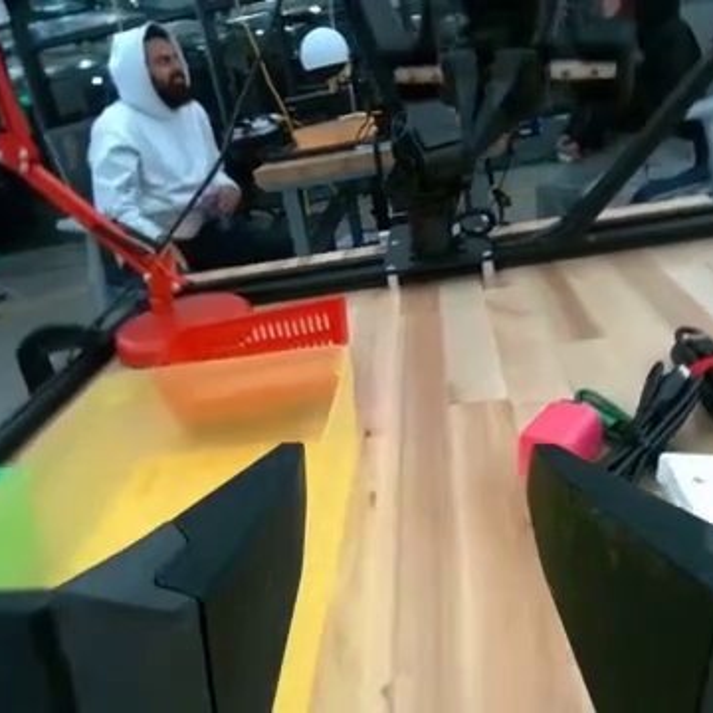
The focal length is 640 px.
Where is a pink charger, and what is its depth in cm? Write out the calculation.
Pixel: (565, 426)
Opposite edges: (520, 446), (601, 422)
Span in pixels = √((601 − 520)² + (446 − 422)²) = 84 px
Physical span ≈ 4.9 cm
Depth = focal length × physical span ÷ span in pixels = 640 × 4.9 ÷ 84 = 37.3 cm
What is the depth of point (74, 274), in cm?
486.2
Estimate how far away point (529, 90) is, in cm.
46.0
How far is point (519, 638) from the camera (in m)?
0.280
